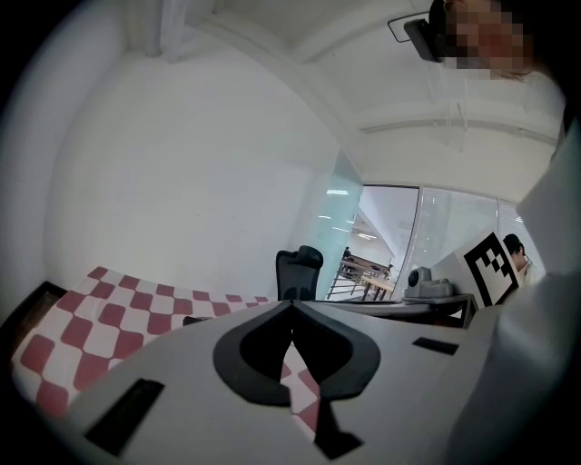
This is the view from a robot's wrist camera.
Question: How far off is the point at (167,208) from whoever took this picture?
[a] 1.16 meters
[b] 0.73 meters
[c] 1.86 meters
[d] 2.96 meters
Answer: [b] 0.73 meters

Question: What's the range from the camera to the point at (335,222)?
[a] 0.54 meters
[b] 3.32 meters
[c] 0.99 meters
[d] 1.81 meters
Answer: [d] 1.81 meters

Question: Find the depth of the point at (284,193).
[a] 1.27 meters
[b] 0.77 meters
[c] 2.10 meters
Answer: [a] 1.27 meters

